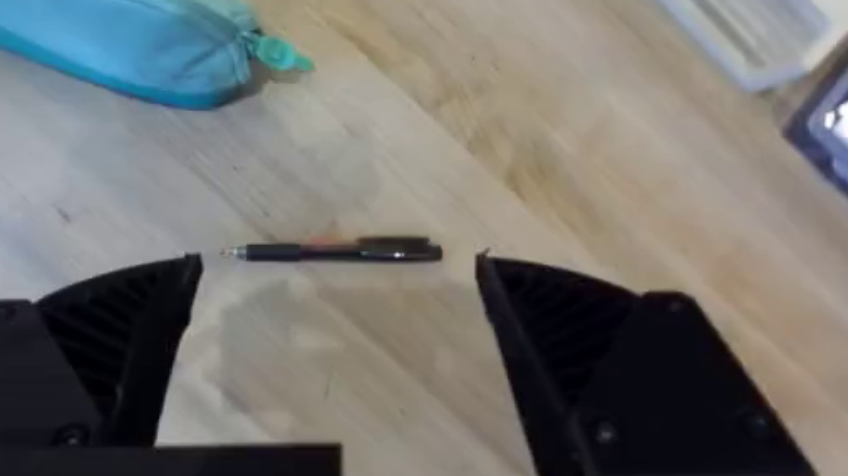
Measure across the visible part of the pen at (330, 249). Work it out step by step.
True size ≈ 13.8 cm
Edges: (228, 249), (441, 249)
Size in the image = 441 − 228 = 213 px
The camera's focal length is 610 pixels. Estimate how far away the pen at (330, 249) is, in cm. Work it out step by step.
Distance = focal length × true size ÷ size in the image = 610 × 13.8 ÷ 213 = 39.5 cm
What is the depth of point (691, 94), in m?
0.43
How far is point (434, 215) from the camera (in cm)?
41.1
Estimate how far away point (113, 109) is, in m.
0.40
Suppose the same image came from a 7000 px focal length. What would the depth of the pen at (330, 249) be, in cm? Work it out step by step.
Distance = focal length × true size ÷ size in the image = 7000 × 13.8 ÷ 213 = 453.5 cm
